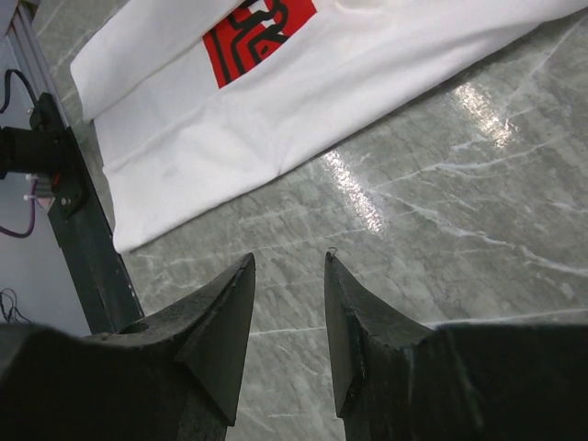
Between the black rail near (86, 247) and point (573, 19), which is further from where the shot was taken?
The black rail near (86, 247).
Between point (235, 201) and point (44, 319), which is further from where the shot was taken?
Point (44, 319).
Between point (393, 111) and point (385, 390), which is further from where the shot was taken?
Point (393, 111).
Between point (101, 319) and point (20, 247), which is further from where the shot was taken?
Point (20, 247).
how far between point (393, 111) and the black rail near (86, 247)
0.452 m.
